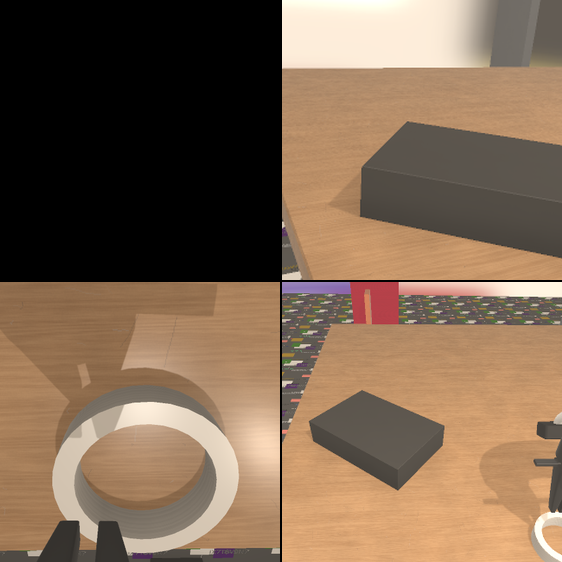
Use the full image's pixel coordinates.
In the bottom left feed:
Need to know the nearer one: the point at <21, 552> or the point at <122, 344>.
the point at <122, 344>

So how far away from us is the point at <62, 462> in this picture?
about 150 millimetres

Range to the point at <86, 453>?
about 176 millimetres

Which has the larger distance to the camera, the point at <101, 377> or the point at <241, 556>?
the point at <241, 556>

